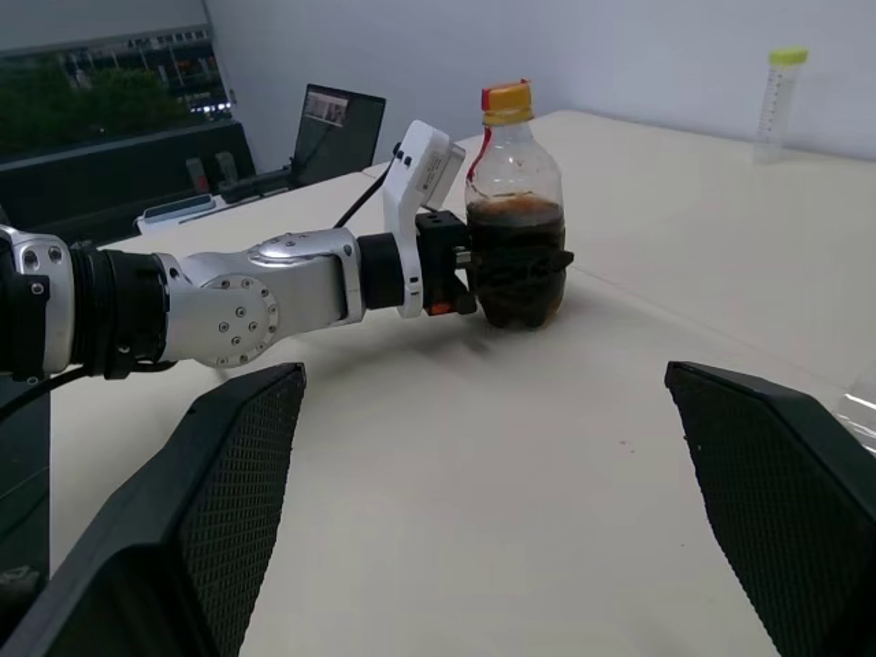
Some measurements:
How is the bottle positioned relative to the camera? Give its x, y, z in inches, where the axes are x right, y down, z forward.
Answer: 2.0, -3.4, 12.9
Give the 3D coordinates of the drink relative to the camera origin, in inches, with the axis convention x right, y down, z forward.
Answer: 2.2, -0.9, 13.9
